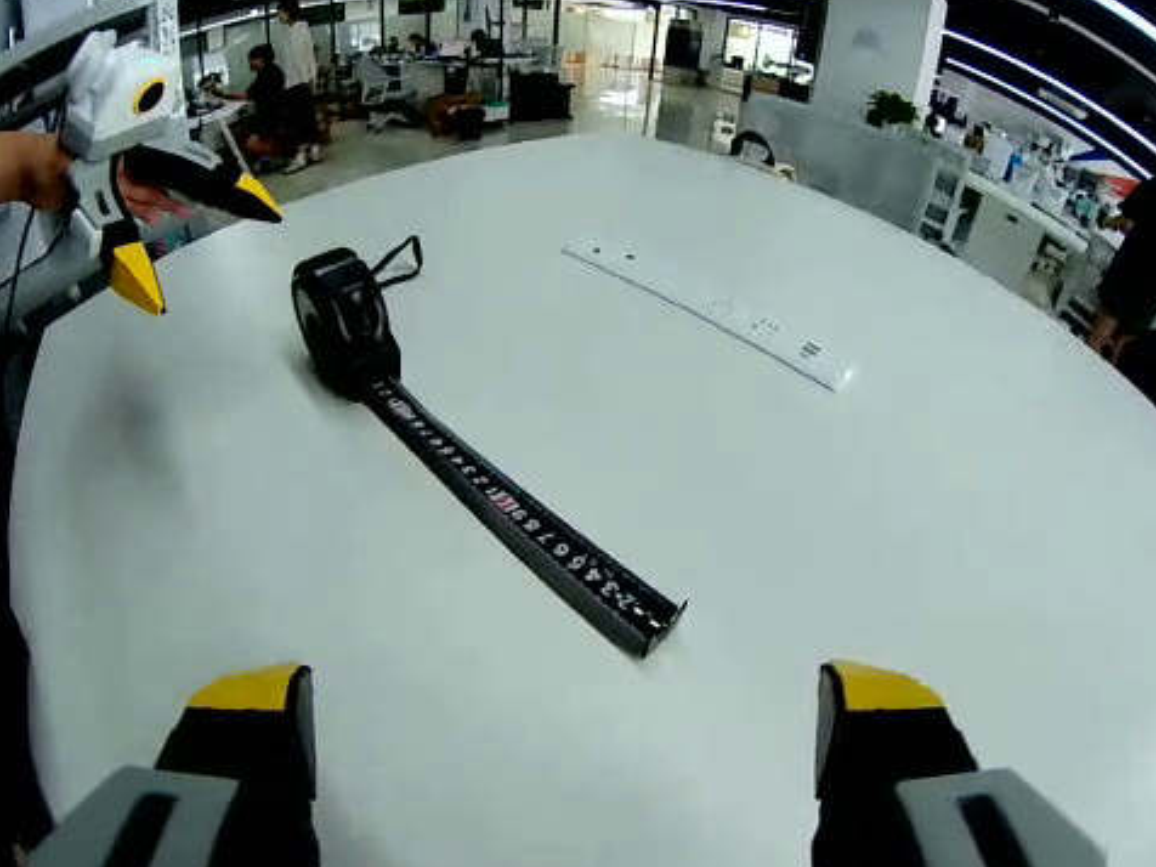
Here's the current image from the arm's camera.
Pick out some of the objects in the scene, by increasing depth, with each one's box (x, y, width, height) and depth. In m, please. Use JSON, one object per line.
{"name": "black tape measure", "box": [291, 238, 394, 418], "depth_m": 0.282}
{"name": "white plastic strip", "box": [563, 243, 292, 148], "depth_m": 0.383}
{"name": "green potted plant", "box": [865, 90, 53, 39], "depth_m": 2.238}
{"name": "office chair", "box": [357, 56, 53, 75], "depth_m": 4.043}

